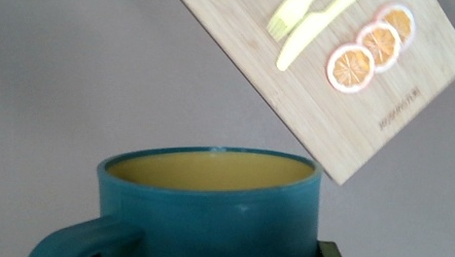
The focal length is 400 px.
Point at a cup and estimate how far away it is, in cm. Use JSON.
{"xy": [203, 236], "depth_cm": 10.8}
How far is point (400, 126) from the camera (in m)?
0.502
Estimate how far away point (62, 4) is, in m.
0.405
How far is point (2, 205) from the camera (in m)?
0.426
